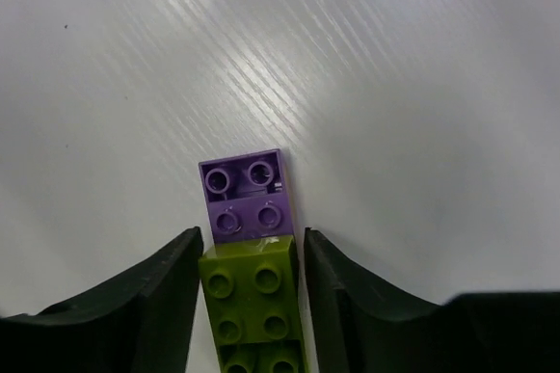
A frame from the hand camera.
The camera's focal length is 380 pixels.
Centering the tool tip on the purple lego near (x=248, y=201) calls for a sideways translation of 1 millimeter to the left.
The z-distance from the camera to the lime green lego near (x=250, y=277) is 125 millimeters.
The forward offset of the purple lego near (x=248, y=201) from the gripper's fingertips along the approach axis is 6 millimeters.
